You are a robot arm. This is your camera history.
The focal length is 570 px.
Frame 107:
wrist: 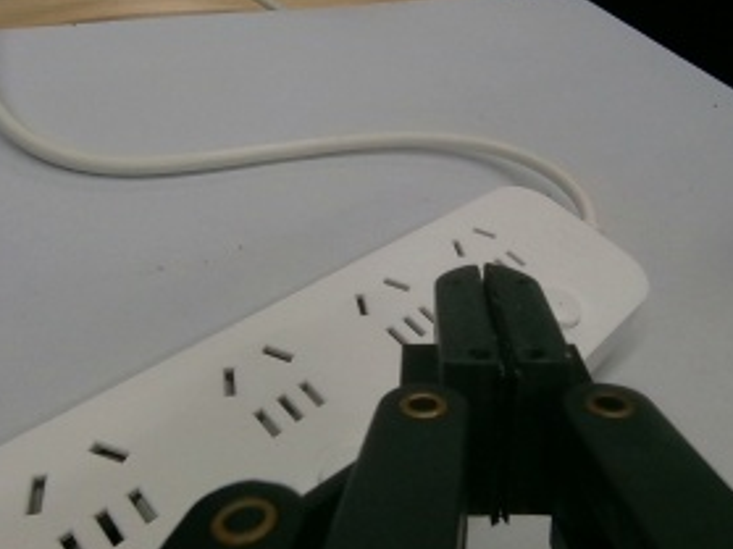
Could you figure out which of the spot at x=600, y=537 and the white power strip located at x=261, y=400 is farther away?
Comparing the white power strip located at x=261, y=400 and the spot at x=600, y=537, the more distant object is the white power strip located at x=261, y=400.
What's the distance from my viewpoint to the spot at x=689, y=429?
Along the camera's viewing axis, the spot at x=689, y=429 is 7 in out.
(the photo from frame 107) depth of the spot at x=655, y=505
Looking through the camera, the spot at x=655, y=505 is about 2 in away.
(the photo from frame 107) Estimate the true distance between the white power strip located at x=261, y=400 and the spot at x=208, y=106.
From the white power strip located at x=261, y=400 to the spot at x=208, y=106 it is 7 in.
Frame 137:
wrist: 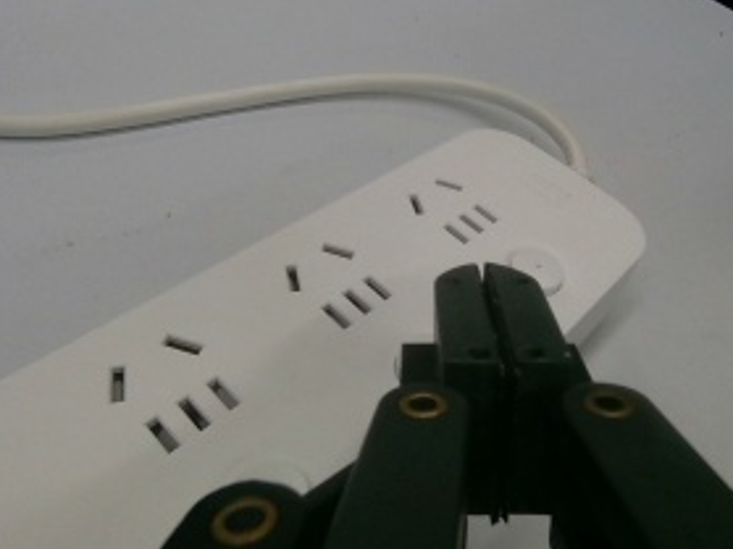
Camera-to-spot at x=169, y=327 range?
From the lens, the spot at x=169, y=327 is about 5 in away.
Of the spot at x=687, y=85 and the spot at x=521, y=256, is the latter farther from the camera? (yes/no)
No
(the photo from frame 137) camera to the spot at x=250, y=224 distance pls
The camera is separated from the spot at x=250, y=224 by 7 in.
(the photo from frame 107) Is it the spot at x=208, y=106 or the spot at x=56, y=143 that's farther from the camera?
Seen from the camera, of the spot at x=208, y=106 and the spot at x=56, y=143 the further one is the spot at x=208, y=106.
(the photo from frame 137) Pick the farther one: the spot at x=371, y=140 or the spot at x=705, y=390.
For the spot at x=371, y=140 versus the spot at x=705, y=390, the deeper object is the spot at x=371, y=140.
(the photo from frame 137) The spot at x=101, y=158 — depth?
The camera sees the spot at x=101, y=158 at a depth of 8 in.
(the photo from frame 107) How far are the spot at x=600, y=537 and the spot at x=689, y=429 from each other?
distance from the spot at x=600, y=537 to the spot at x=689, y=429 is roughly 6 in
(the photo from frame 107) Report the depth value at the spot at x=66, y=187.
The distance between the lens and the spot at x=66, y=187 is 9 in.
